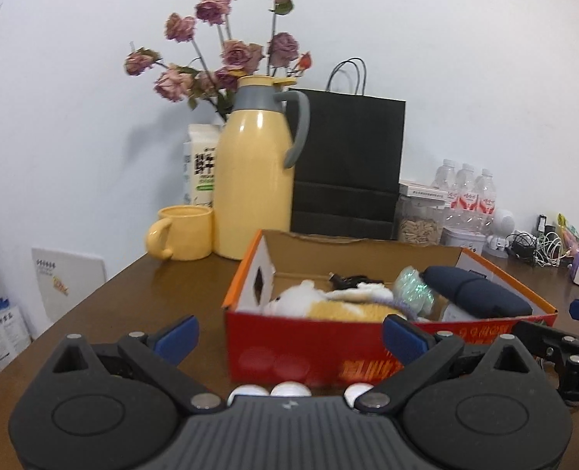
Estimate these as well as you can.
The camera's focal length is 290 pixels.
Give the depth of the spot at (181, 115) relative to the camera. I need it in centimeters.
67.6
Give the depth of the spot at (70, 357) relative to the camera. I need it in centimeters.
6.9
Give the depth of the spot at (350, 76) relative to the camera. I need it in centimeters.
62.4
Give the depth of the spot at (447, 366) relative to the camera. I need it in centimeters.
7.4
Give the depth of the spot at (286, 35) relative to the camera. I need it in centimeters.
45.4
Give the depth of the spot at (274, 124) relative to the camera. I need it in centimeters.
44.6
